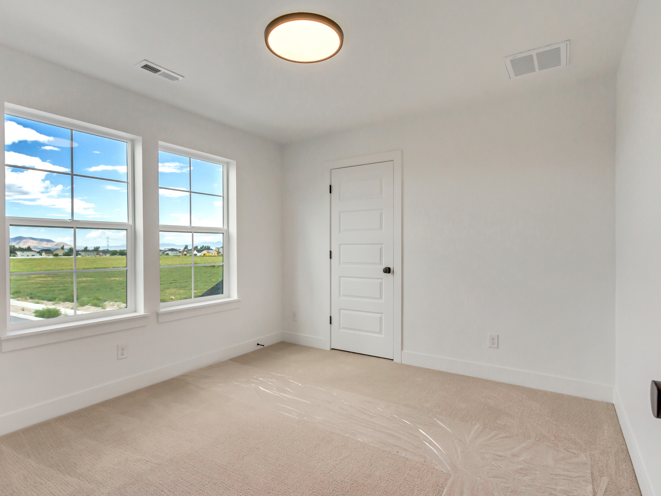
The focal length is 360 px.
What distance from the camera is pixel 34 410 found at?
8.00 ft

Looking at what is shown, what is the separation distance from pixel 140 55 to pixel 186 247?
1.80 metres

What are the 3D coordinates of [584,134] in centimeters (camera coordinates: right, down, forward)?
(207, -93, 304)

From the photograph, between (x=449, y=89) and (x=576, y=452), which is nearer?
(x=576, y=452)

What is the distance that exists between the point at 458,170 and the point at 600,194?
3.74ft

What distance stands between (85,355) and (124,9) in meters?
2.42

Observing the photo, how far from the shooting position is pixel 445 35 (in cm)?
234

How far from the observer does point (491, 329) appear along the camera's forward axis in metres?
3.44

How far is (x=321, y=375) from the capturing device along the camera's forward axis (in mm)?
3493

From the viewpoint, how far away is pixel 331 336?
442cm

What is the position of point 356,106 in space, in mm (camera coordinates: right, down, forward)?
(249, -1367, 3515)

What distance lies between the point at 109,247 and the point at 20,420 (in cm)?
136

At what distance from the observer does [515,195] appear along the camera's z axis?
3332 millimetres

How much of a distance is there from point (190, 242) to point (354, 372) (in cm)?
214

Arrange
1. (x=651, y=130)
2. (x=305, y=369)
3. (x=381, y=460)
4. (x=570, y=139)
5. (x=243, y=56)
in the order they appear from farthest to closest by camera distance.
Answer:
(x=305, y=369), (x=570, y=139), (x=243, y=56), (x=381, y=460), (x=651, y=130)

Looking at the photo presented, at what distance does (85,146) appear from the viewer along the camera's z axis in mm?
2888

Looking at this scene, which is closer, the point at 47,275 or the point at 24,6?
the point at 24,6

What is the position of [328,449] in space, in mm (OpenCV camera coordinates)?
(-18, 1247, 2241)

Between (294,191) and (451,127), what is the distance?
2.04 meters

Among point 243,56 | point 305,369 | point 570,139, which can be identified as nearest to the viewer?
point 243,56

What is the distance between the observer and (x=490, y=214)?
3.44 metres

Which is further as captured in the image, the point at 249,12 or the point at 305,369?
the point at 305,369

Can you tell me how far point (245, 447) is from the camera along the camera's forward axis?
2.23m
